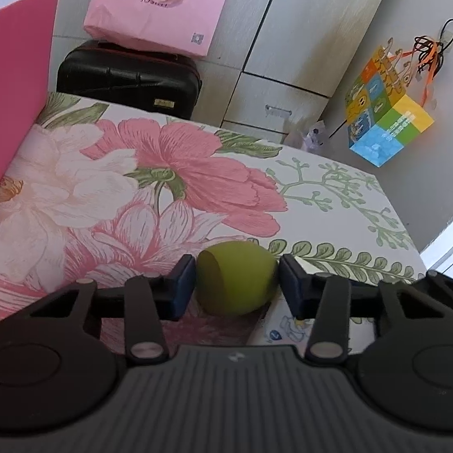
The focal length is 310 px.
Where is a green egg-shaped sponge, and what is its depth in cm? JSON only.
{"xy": [235, 281], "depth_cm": 13.1}
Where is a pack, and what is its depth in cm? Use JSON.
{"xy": [283, 327], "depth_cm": 14.0}
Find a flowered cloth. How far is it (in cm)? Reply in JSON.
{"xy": [334, 192], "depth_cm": 29.5}
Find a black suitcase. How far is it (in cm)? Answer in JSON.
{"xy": [129, 76], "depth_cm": 63.6}
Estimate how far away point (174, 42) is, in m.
0.652
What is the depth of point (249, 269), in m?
0.135
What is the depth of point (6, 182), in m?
0.161
